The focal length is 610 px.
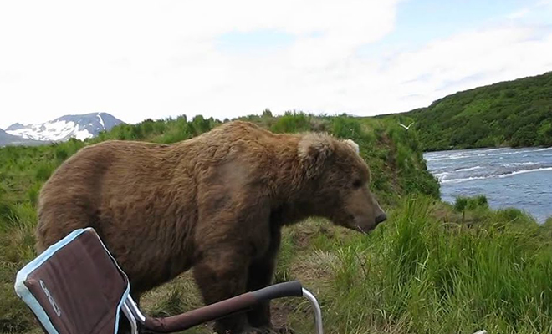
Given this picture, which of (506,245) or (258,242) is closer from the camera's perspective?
(258,242)

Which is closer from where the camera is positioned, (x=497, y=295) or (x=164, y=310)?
(x=497, y=295)

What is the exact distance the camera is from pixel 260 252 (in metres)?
4.04

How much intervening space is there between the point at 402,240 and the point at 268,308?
1.21 m

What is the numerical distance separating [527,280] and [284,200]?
182cm

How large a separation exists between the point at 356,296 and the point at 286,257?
162 centimetres

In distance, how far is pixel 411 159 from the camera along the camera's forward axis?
1134 cm

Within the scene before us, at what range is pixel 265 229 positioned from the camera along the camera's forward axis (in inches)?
157

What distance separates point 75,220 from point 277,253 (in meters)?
1.42

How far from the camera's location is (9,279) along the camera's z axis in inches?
217

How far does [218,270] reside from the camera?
3.82m

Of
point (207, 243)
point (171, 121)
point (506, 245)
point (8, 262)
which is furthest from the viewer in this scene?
point (171, 121)

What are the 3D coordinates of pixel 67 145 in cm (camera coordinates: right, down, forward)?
(-382, -39, 1113)

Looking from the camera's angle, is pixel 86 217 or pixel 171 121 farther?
pixel 171 121

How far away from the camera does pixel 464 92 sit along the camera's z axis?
192 ft

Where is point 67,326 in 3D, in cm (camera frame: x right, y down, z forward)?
(-76, 58, 221)

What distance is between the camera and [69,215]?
3.84 m

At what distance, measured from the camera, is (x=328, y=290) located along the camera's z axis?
4840 millimetres

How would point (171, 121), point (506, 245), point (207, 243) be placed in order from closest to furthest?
point (207, 243) → point (506, 245) → point (171, 121)

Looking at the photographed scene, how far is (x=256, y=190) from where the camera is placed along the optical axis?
3.96 m

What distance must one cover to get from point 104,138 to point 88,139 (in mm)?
1605

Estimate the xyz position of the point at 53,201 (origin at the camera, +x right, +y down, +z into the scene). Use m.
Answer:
(-1.42, 0.22, 3.88)

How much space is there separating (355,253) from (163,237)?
1798mm
